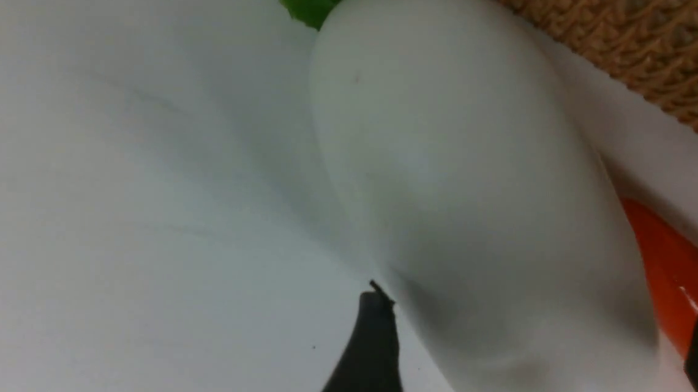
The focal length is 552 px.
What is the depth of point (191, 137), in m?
0.148
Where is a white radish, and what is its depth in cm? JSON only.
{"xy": [459, 150], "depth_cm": 11.5}
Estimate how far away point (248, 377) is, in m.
0.149
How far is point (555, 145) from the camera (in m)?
0.118
